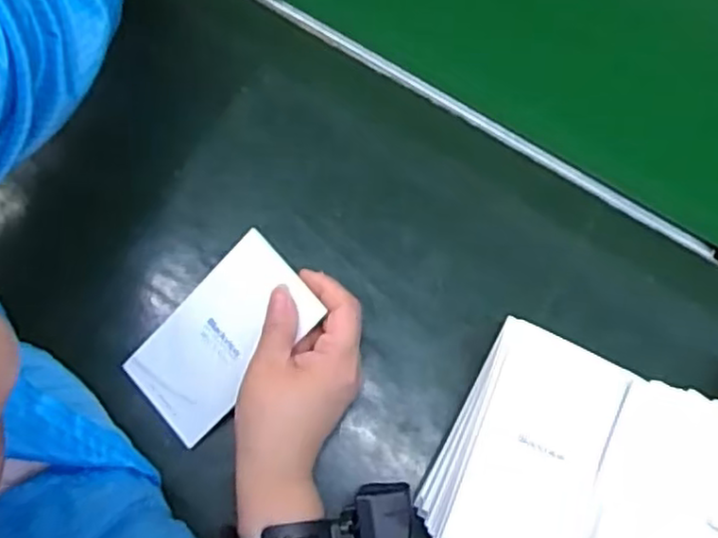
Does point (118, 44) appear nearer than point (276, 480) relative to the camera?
No

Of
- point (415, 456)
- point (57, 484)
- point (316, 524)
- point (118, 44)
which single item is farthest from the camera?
point (118, 44)

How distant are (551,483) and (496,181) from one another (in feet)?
0.689

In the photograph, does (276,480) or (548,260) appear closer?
(276,480)

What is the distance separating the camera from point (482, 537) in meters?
0.353

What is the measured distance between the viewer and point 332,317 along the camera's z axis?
392 mm

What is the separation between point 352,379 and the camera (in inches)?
15.14

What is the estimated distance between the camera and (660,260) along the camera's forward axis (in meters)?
0.468

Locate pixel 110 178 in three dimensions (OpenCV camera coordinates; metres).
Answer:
(-0.174, -0.063, 0.497)

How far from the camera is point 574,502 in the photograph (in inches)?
14.39

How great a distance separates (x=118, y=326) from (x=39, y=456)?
0.557 feet

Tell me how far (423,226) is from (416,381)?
0.343 feet

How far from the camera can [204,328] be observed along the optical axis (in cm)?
42.5

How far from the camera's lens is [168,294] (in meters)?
0.456

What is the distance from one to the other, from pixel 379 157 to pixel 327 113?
1.96 inches

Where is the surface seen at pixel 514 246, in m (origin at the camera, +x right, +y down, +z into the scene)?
(0.101, -0.014, 0.464)

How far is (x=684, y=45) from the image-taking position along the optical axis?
53.6 centimetres

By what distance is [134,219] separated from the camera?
484 millimetres

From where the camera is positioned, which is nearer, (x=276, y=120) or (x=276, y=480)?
(x=276, y=480)

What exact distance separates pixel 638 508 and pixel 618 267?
0.517 feet

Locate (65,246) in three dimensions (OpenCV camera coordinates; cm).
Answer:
(-19.9, -1.5, 48.3)

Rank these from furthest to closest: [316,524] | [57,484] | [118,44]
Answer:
1. [118,44]
2. [316,524]
3. [57,484]

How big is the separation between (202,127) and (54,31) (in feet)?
0.498
